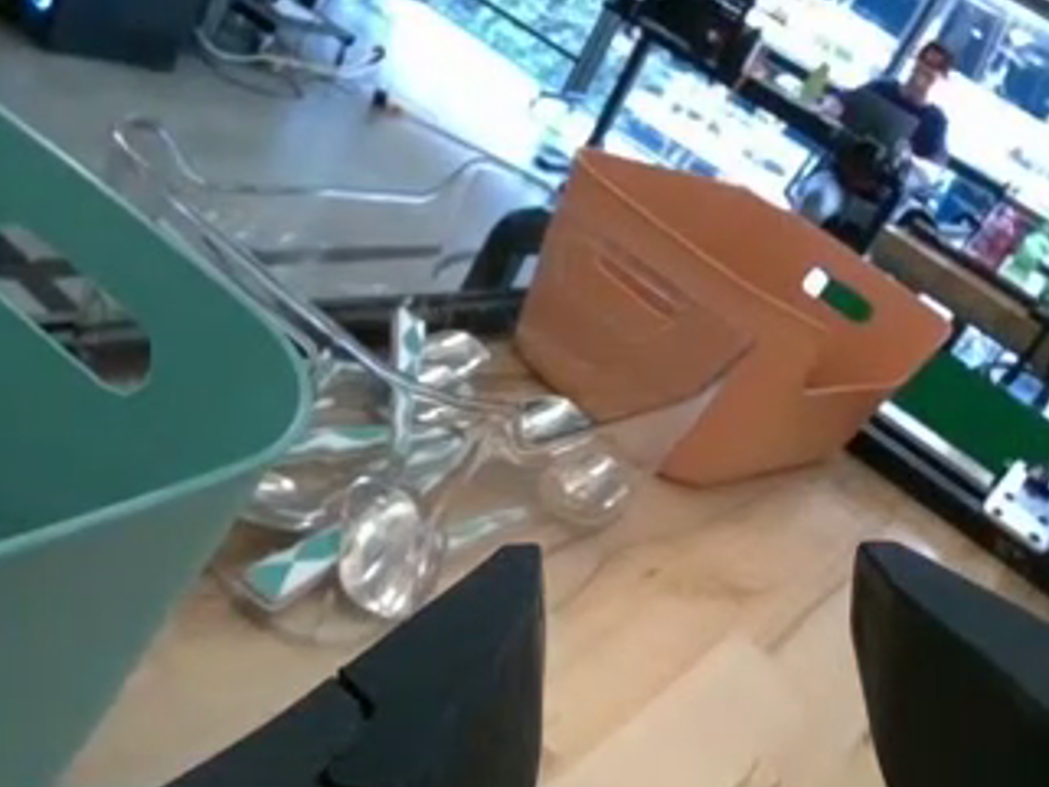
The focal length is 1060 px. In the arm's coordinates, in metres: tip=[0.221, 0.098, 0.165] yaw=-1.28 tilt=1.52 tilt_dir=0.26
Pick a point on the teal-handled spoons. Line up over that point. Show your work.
Teal-handled spoons: at (380, 478)
Spot straight below the gripper: below the image
Offset right in the image ≈ -0.027 m
Offset up in the image ≈ 0.279 m
Image right, in the arm's axes = (cos(yaw), sin(yaw)) = (cos(-1.28), sin(-1.28)) = (0.287, -0.958)
Image up, in the arm's axes = (-sin(yaw), cos(yaw)) = (0.958, 0.287)
Move = offset right * image right + offset up * image up = -0.027 * (0.287, -0.958) + 0.279 * (0.958, 0.287) = (0.260, 0.106) m
Goal = tip + move = (0.221, 0.098) + (0.260, 0.106) = (0.481, 0.204) m
Length of the move = sqrt(0.260^2 + 0.106^2) = 0.281 m
Lined up before the move (within 0.02 m)? 0.281 >= 0.02, so no
